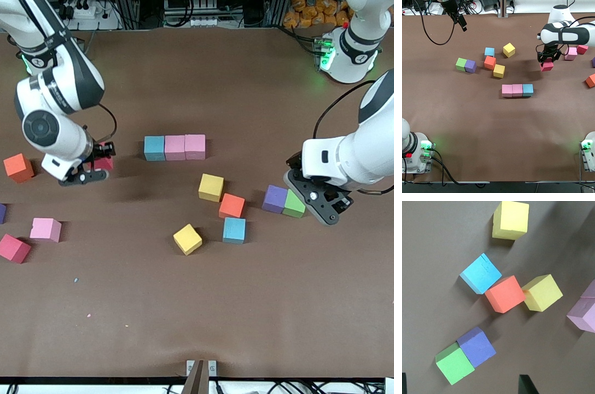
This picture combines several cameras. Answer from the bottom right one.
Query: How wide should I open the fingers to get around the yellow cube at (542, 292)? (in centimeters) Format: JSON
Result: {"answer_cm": 8.4}
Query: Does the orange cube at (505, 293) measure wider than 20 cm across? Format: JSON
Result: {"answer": false}
